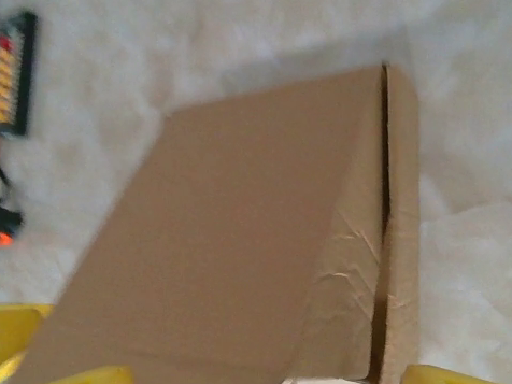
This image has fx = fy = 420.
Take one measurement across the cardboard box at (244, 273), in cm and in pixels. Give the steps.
True span ≈ 17.6 cm
Opposite edges: (75, 273), (415, 273)
Apparent span = 415 - 75 = 340 px
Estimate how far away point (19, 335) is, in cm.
22.4
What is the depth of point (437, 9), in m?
0.233
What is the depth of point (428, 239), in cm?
23.1
